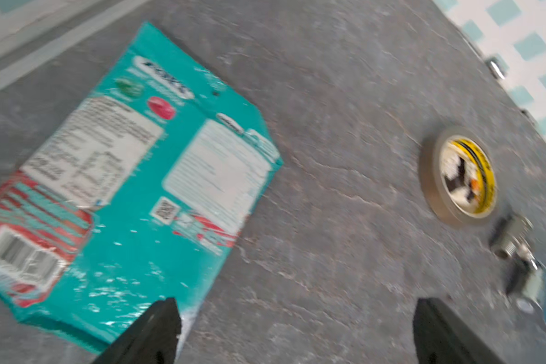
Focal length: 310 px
What's the distance between the gripper's fingertips and the tape roll near (456,172)?
[A] 185.0 cm
[B] 100.1 cm
[C] 29.3 cm
[D] 54.1 cm
Answer: C
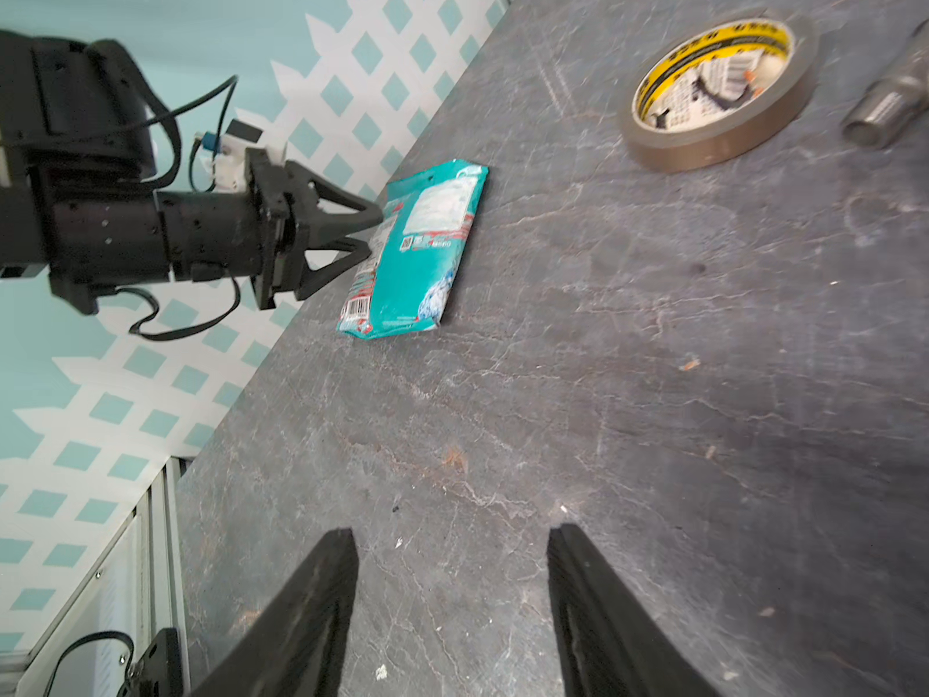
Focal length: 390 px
What's the distance between the gripper's fingertips and the teal bag near (403,281)?
[A] 24.9 cm
[B] 50.5 cm
Answer: A
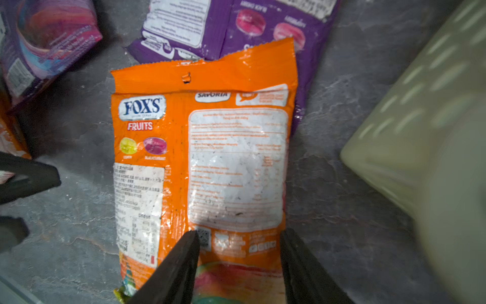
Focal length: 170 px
What's the distance between the gripper's fingertips and the purple candy bag near (201,29)?
[A] 12.4 cm
[B] 28.8 cm
[C] 18.9 cm
Answer: A
